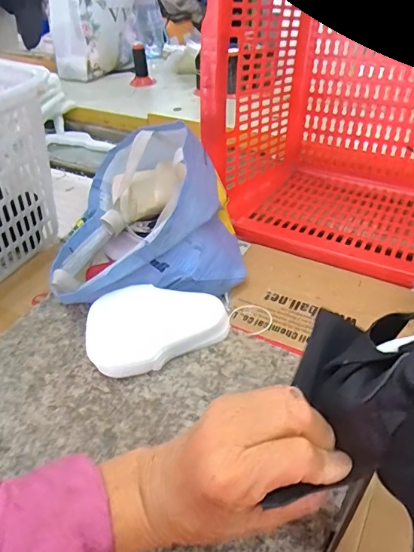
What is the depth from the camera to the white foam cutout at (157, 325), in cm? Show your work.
Edges: (84, 343), (225, 308)
True size across the line of sight ≈ 15.8 cm
Size in the image = sqrt((225 - 84)^2 + (343 - 308)^2) = 145 px
Focal length ≈ 430 px
Distance = focal length * true size / size in the image = 430 * 15.8 / 145 = 46.9 cm
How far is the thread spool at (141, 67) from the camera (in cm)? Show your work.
Edges: (140, 42), (140, 87)
True size across the line of sight ≈ 11.5 cm
Size in the image = 87 - 42 = 45 px
Distance = focal length * true size / size in the image = 430 * 11.5 / 45 = 109.9 cm
